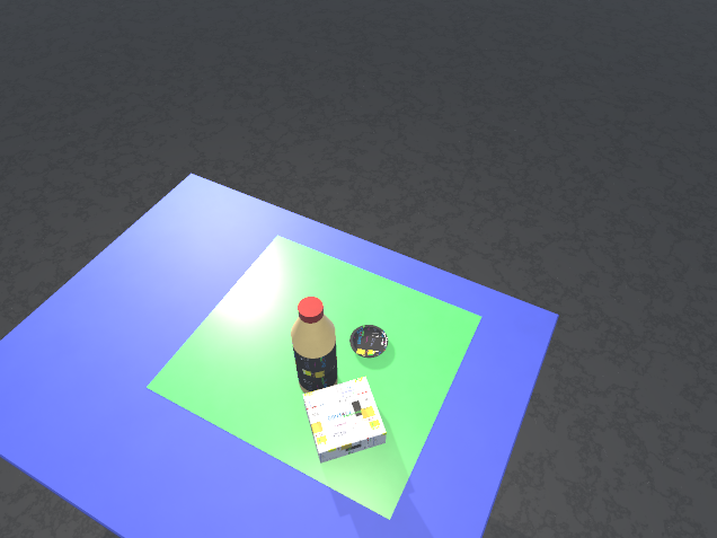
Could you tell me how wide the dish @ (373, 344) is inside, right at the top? about 0.049m
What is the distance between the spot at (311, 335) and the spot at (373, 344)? about 0.177m
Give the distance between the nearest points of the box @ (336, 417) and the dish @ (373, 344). about 0.044m
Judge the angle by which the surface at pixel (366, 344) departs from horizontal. about 0°
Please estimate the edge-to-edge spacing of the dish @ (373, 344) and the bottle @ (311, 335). about 0.037m
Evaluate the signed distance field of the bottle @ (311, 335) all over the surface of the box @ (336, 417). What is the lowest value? about 0.005m
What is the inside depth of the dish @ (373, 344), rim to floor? about 0.008m
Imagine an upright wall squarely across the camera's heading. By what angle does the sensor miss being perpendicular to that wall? about 41°
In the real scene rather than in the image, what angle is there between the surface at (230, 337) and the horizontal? about 0°
